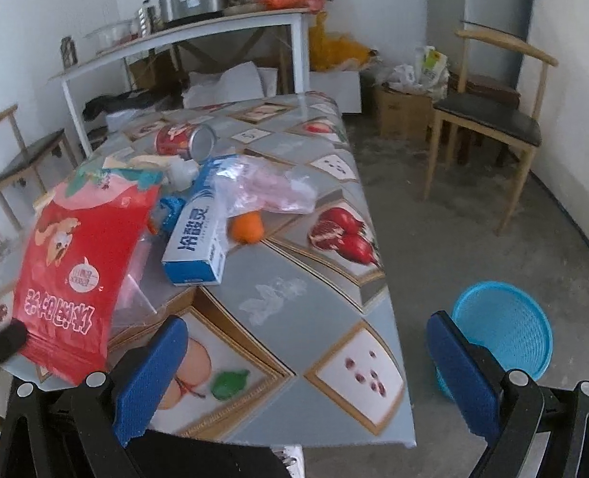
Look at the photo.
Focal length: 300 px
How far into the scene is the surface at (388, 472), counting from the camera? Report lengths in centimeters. Roughly 44.8 centimeters.
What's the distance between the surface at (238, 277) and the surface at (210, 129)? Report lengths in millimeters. Somewhere around 283 millimeters.
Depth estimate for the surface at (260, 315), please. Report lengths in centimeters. Looks like 23.3 centimeters.
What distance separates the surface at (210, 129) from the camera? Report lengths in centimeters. I'd estimate 43.8 centimeters.
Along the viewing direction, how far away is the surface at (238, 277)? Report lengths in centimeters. Close to 26.8 centimeters.
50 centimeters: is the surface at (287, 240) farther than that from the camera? No
